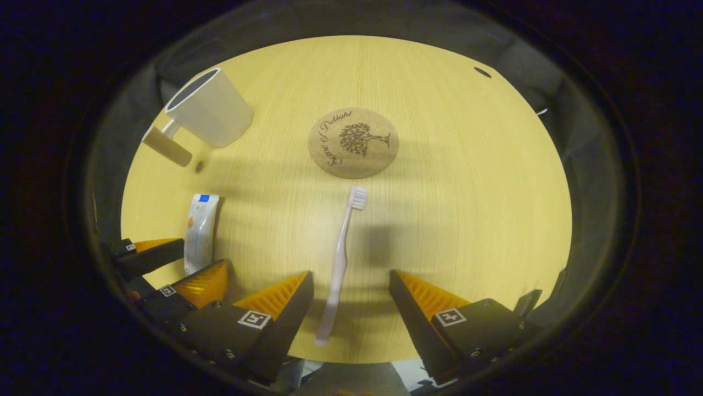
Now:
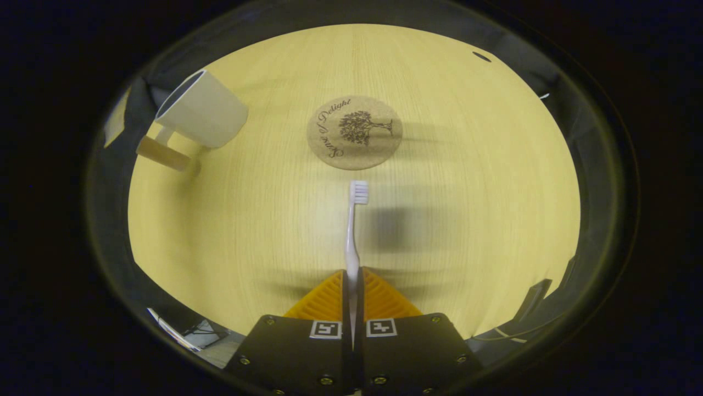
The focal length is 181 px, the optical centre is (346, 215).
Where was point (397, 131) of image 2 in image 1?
[393, 144]
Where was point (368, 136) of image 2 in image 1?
[366, 147]
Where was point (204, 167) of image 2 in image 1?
[204, 165]
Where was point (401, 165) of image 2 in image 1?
[396, 176]
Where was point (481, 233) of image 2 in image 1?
[470, 244]
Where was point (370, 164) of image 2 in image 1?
[366, 173]
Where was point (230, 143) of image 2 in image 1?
[234, 144]
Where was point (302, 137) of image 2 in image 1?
[304, 144]
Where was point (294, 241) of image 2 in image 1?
[287, 243]
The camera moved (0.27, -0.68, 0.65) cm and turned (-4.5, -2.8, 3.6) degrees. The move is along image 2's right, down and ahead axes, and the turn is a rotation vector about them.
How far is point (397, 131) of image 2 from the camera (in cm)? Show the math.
Same point in image 1: (393, 144)
Lens distortion: too large to triangulate
Estimated depth ~ 16.9 cm
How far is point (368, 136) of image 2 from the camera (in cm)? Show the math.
Same point in image 1: (366, 147)
Lens distortion: too large to triangulate
Estimated depth ~ 17.1 cm
